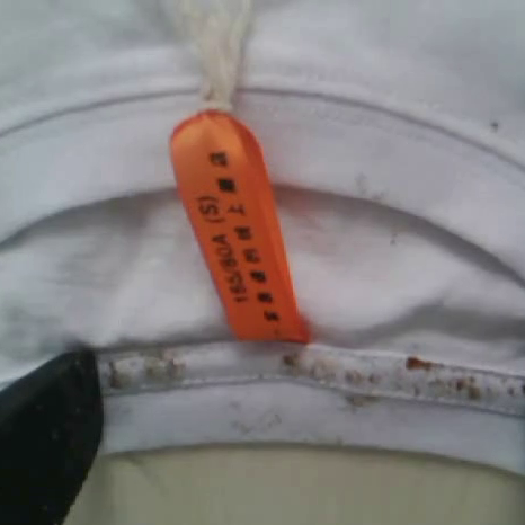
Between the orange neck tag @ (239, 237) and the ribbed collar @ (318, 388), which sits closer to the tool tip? the ribbed collar
